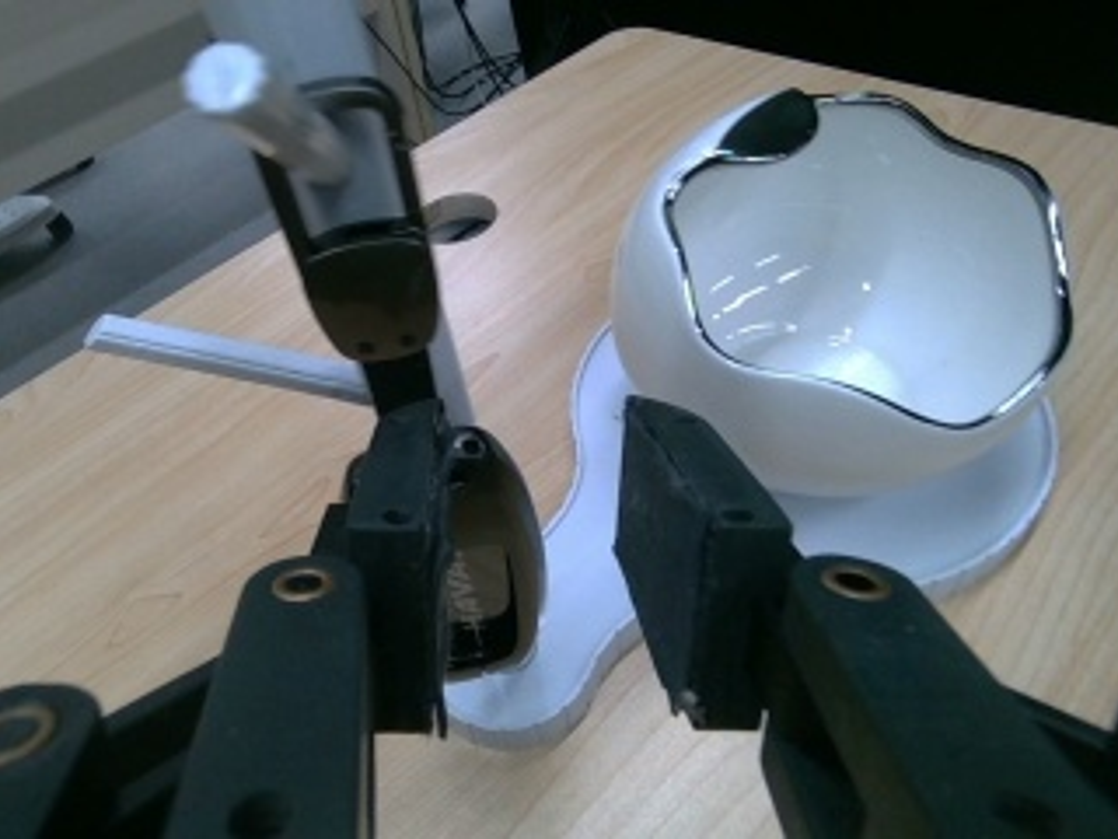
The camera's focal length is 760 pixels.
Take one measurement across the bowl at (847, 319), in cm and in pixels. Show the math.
Real size ≈ 12.0 cm
Edges: (644, 195), (1038, 398)
Apparent size = sqrt((1038 - 644)^2 + (398 - 195)^2) = 443 px
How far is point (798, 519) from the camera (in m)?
0.252
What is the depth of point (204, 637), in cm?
27.9
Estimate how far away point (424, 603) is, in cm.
7.5
